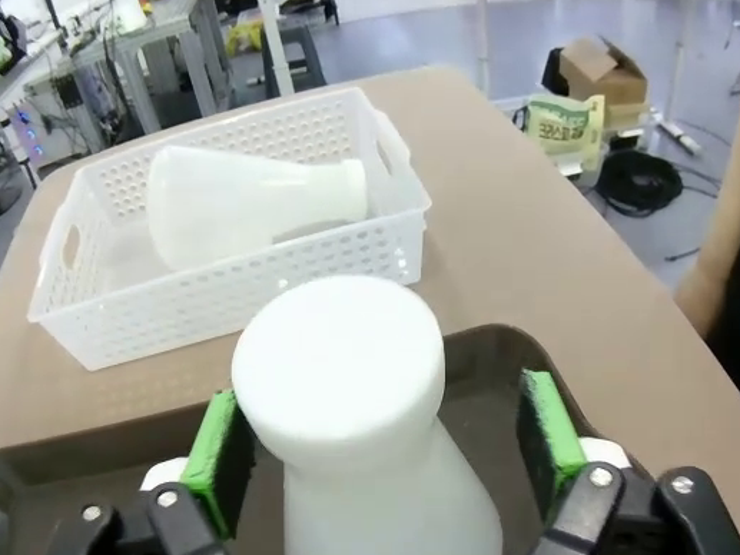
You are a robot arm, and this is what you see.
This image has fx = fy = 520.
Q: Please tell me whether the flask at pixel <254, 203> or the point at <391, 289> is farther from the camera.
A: Looks like the flask at pixel <254, 203>.
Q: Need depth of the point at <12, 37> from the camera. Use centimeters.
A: It's about 29.3 centimeters away.
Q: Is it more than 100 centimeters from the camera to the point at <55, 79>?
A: yes
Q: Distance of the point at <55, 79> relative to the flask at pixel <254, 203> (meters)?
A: About 1.974 meters, straight-line.
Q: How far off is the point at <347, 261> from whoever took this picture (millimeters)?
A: Depth: 338 millimeters.
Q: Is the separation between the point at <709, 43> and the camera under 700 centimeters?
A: yes
